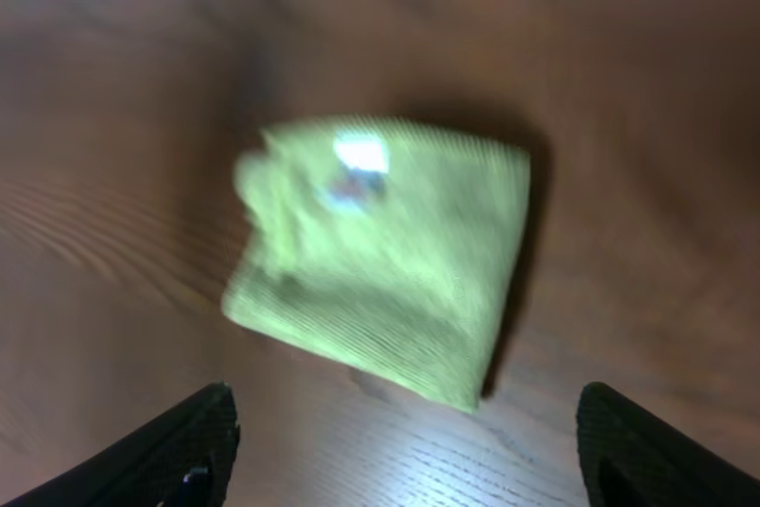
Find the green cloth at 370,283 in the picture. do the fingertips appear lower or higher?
In the picture, the fingertips appear lower than the green cloth at 370,283.
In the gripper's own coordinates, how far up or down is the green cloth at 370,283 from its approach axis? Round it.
It's 0.04 m down in the gripper's frame.
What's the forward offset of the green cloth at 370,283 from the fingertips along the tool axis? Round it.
Something like 0.14 m.
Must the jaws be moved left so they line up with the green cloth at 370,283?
yes
